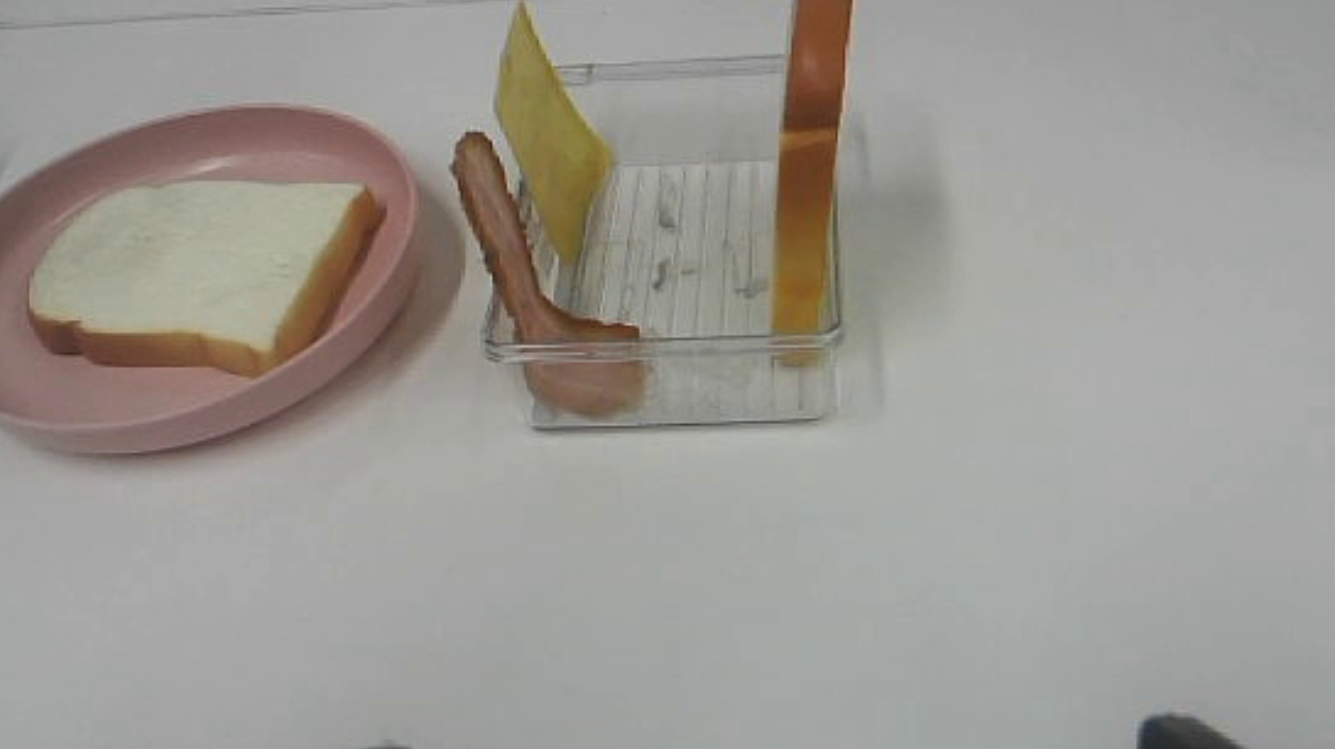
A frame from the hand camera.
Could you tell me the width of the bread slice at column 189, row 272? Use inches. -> 5.1 in
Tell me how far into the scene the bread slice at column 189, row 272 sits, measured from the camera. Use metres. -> 0.516 m
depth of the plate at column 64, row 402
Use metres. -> 0.500 m
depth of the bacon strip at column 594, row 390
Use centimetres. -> 46.5 cm
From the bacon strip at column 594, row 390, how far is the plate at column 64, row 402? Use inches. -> 8.7 in
